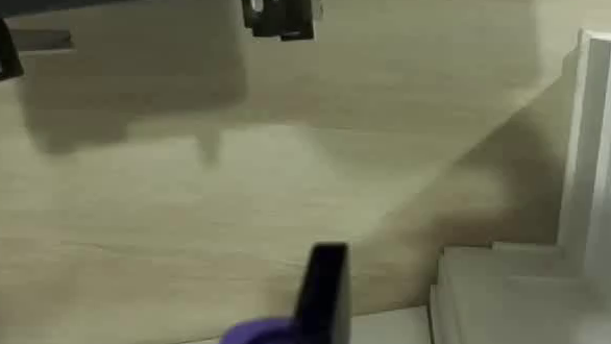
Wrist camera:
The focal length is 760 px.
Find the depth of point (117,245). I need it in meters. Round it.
approximately 1.4 metres
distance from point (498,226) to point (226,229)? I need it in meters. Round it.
approximately 0.5 metres
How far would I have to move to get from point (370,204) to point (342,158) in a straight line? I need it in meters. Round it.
approximately 0.1 metres
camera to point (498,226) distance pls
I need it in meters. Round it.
approximately 1.3 metres
